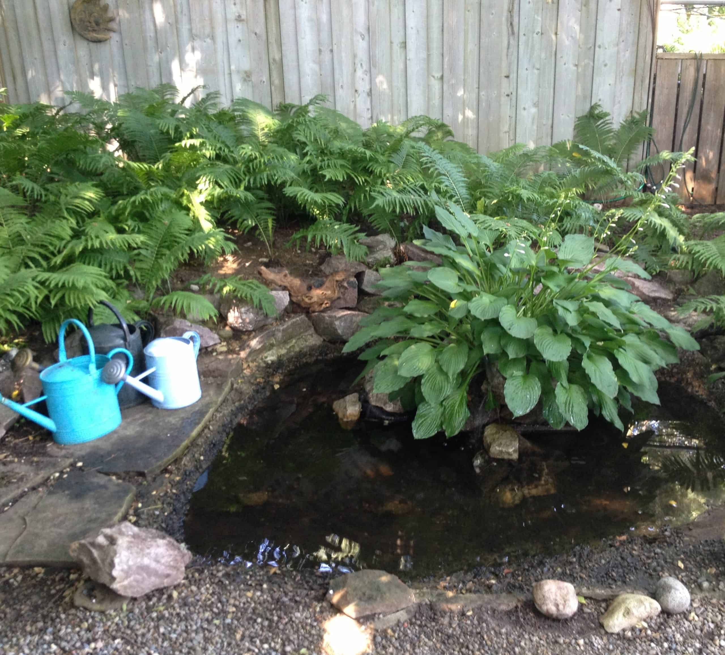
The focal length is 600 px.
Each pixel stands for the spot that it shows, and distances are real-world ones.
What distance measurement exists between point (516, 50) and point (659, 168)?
182 cm

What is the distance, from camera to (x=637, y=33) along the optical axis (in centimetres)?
566

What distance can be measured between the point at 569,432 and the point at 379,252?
2.22 meters

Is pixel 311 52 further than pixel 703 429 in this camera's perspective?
Yes

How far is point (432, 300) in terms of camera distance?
359 cm

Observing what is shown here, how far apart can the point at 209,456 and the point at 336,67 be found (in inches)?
162

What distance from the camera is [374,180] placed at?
16.0 ft

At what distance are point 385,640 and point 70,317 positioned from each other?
275 centimetres

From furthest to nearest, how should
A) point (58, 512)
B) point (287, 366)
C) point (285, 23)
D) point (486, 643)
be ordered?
point (285, 23), point (287, 366), point (58, 512), point (486, 643)

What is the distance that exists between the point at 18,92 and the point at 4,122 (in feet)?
4.04

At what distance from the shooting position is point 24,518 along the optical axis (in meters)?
2.61

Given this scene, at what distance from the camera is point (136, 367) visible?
3.68 meters

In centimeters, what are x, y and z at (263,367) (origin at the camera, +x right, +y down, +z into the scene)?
(-71, 29, 427)

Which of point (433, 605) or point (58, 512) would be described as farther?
point (58, 512)

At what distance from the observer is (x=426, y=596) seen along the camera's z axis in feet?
7.43

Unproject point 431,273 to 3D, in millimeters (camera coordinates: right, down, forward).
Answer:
(371, -291, 3230)

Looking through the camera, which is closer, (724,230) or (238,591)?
(238,591)

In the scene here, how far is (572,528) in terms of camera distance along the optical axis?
2746mm

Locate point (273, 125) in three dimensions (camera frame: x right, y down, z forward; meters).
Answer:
(-0.75, -1.69, 5.02)

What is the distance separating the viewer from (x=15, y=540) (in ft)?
8.11

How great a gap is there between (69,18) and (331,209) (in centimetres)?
312

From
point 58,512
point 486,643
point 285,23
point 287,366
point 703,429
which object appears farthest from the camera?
point 285,23

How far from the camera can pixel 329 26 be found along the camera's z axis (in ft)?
18.7
